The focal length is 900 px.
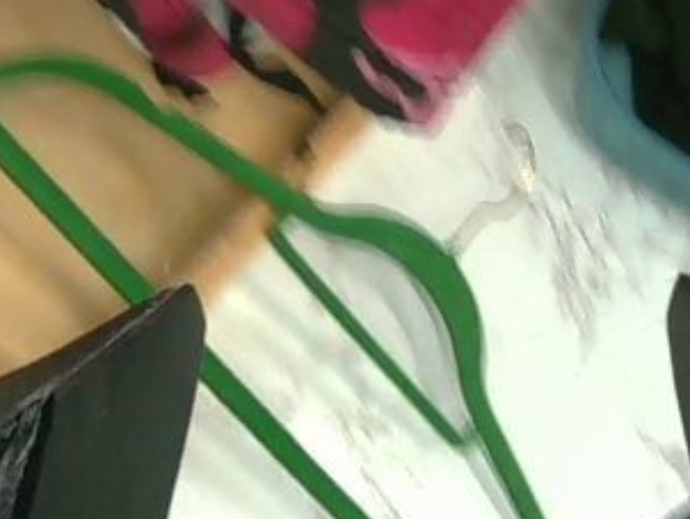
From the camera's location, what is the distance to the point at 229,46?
383 millimetres

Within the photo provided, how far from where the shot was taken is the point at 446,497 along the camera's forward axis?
1.547ft

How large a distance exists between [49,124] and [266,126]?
10.9 centimetres

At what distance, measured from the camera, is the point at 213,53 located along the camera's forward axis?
390 mm

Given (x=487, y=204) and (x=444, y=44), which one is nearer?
(x=444, y=44)

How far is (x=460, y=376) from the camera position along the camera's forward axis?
1.572ft

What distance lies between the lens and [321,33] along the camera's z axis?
0.319m

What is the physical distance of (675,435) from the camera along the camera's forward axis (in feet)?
1.704

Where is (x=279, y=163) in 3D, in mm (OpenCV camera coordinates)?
(-34, -52, 485)

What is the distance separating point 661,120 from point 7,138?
381mm

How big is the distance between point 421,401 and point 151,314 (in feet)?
1.171

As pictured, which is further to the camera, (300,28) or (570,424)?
(570,424)

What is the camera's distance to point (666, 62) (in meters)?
0.527

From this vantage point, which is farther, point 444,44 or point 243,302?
point 243,302

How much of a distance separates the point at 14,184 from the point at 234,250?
114 mm

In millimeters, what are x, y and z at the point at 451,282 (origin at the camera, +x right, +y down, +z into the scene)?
(57, 12, 471)

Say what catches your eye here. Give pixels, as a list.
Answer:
- hanger (384, 248)

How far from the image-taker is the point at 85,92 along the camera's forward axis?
46.6 cm
